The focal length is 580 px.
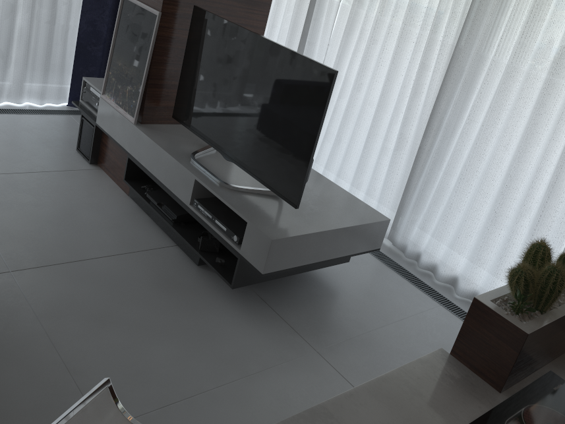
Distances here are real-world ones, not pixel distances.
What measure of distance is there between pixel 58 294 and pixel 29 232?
574 millimetres

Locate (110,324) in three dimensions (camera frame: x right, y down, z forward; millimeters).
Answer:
(-770, 499, 2681)

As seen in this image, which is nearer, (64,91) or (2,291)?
(2,291)

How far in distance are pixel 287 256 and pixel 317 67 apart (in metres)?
0.90

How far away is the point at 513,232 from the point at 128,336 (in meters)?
2.21

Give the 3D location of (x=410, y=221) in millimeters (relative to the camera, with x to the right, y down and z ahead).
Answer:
(870, 66, 3952)

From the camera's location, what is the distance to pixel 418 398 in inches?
60.7

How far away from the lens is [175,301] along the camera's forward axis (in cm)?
295

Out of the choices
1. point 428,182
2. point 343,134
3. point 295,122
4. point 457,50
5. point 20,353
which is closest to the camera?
point 20,353

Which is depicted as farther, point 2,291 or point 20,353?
point 2,291

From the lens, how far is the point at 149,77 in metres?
3.50

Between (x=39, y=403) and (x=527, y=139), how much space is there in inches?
108

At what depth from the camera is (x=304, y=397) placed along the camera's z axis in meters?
2.57

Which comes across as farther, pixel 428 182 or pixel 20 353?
pixel 428 182

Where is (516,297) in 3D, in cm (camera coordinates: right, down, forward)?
(67, 24, 167)

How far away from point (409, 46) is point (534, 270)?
254 cm

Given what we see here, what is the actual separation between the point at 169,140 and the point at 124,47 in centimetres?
71

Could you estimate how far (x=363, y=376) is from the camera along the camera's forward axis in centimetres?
279

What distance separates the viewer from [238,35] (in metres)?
3.06

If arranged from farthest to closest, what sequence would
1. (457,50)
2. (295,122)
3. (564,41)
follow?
(457,50), (564,41), (295,122)

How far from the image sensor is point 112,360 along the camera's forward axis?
8.15 feet

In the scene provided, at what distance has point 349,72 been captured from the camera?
427 centimetres

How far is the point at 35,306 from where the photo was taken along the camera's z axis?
8.73 feet
